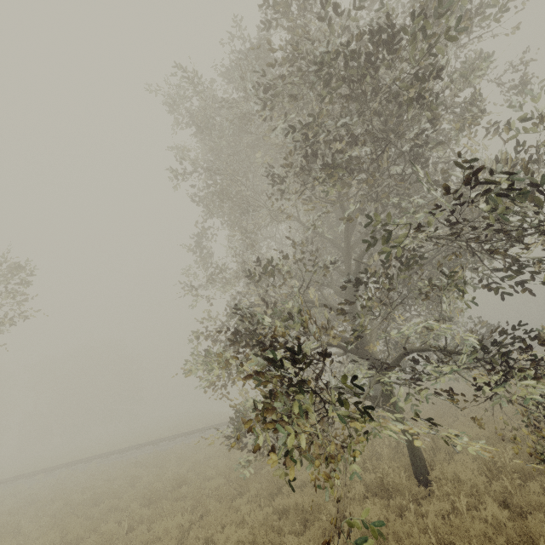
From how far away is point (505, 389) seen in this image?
16.4 ft

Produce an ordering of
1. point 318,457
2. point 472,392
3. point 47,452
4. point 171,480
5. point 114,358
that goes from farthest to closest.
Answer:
point 114,358 > point 47,452 > point 472,392 > point 171,480 > point 318,457

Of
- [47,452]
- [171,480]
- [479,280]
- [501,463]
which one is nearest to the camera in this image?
[479,280]

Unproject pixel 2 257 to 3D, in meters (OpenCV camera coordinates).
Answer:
(-9.64, -0.53, 9.75)

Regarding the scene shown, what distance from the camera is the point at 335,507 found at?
719cm

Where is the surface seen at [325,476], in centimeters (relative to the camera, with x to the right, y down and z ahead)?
(68, 261, 349)

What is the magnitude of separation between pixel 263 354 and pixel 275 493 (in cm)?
747

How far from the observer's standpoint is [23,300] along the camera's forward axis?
951 cm

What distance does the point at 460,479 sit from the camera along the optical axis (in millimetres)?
6934

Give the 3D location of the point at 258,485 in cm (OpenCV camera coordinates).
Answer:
(-48, 730, 933)

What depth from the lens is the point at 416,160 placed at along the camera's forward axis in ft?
19.1

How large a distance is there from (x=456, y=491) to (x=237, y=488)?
6.97 meters

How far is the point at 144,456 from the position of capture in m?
18.5

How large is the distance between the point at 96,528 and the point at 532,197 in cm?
1449

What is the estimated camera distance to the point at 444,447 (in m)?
9.10

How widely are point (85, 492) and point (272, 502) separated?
1112 centimetres

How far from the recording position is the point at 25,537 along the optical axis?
31.5 ft

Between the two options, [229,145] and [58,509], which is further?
[58,509]

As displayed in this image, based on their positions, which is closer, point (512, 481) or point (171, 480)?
point (512, 481)

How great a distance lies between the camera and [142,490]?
12.2 meters
